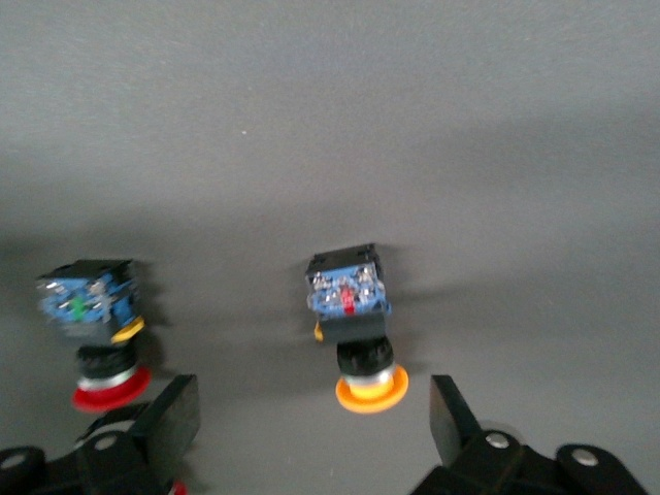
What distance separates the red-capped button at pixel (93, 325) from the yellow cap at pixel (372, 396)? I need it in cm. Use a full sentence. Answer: Between the red-capped button at pixel (93, 325) and the yellow cap at pixel (372, 396), the distance is 15.1 centimeters.
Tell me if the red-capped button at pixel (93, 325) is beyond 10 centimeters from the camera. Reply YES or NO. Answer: YES
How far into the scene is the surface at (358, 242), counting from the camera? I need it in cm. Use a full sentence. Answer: Measured from the camera, the surface at (358, 242) is 20.9 centimeters away.
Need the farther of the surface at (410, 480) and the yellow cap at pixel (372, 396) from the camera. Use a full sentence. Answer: Between the surface at (410, 480) and the yellow cap at pixel (372, 396), the greater distance from the camera belongs to the surface at (410, 480).
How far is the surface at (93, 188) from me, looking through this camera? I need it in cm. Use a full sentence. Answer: Seen from the camera, the surface at (93, 188) lies at a depth of 21.1 centimeters.
